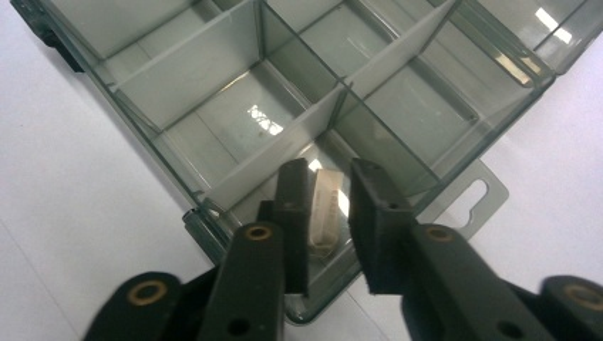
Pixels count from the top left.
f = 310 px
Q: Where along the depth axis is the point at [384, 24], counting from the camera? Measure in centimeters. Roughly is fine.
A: 16cm.
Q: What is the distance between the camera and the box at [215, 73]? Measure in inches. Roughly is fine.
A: 5in.
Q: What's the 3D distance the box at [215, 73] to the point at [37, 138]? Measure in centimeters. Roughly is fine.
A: 9cm.
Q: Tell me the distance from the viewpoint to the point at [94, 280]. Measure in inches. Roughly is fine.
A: 5in.
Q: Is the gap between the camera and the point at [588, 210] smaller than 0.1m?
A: No.
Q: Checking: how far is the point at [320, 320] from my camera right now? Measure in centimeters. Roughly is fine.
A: 13cm.
